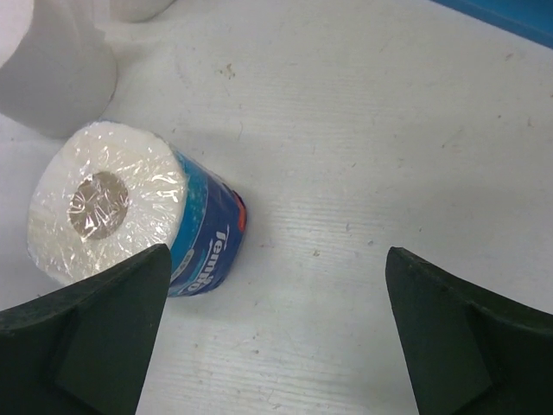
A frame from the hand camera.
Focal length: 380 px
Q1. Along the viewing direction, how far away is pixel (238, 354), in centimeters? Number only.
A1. 29.5

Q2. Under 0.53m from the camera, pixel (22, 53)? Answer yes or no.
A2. yes

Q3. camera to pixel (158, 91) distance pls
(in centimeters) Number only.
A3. 36.1

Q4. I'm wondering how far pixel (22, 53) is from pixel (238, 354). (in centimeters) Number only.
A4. 28.0

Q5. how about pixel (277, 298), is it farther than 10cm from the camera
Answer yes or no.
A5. yes

